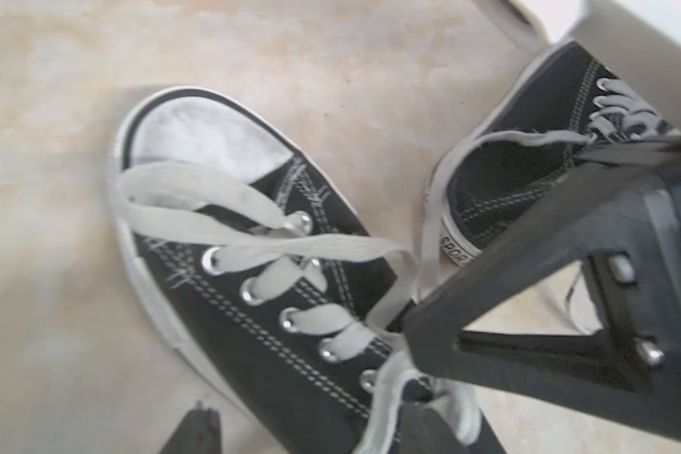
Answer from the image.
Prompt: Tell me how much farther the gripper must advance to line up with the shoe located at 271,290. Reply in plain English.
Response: In the gripper's forward direction, the gap from the tips to the shoe located at 271,290 measures 5.8 centimetres.

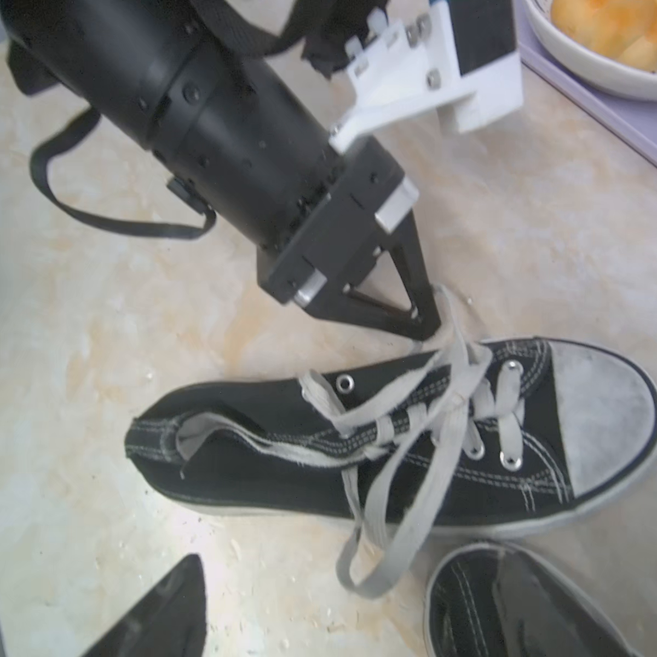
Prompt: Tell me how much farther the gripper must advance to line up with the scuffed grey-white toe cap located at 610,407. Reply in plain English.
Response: In the gripper's forward direction, the gap from the tips to the scuffed grey-white toe cap located at 610,407 measures 8.5 centimetres.

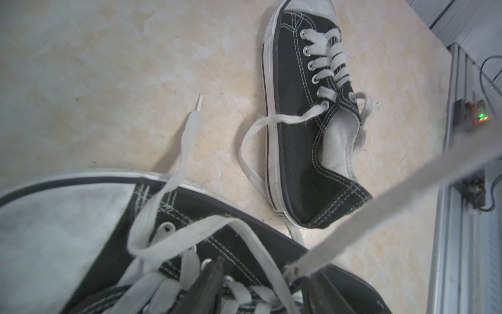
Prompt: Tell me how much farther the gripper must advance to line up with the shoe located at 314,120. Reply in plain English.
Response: In the gripper's forward direction, the gap from the tips to the shoe located at 314,120 measures 10.0 centimetres.

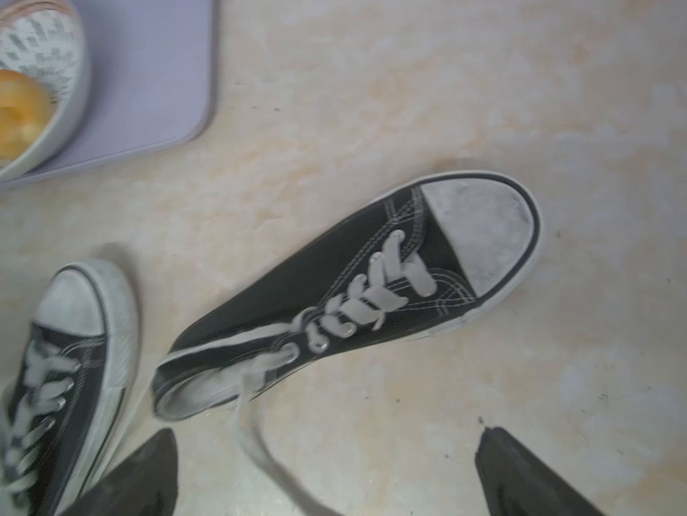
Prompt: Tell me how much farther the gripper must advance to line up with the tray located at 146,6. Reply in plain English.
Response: In the gripper's forward direction, the gap from the tips to the tray located at 146,6 measures 33.4 centimetres.

